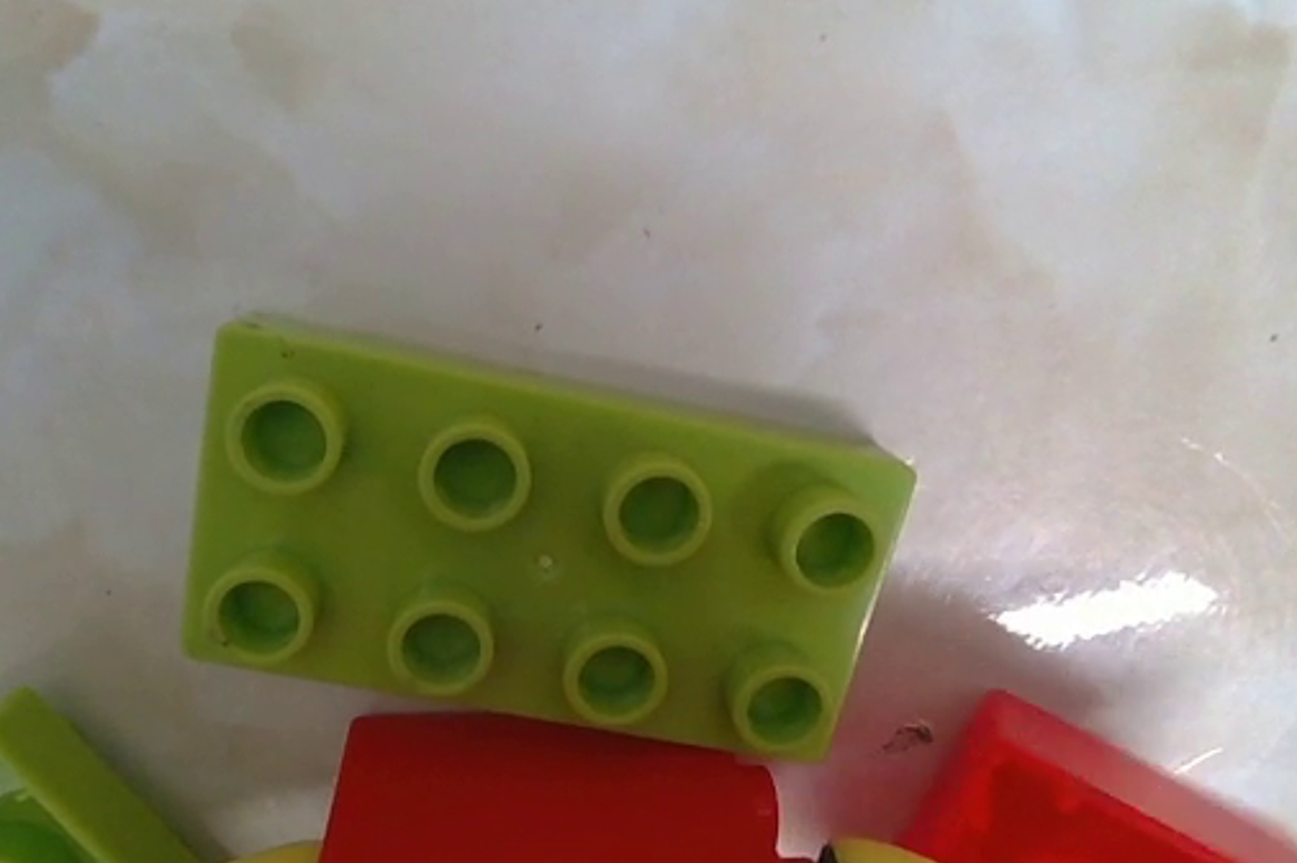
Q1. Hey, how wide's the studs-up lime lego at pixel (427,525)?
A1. 0.030 m

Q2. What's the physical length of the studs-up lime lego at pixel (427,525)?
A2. 0.061 m

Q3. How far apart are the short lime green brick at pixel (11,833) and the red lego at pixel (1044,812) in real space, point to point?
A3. 0.102 m

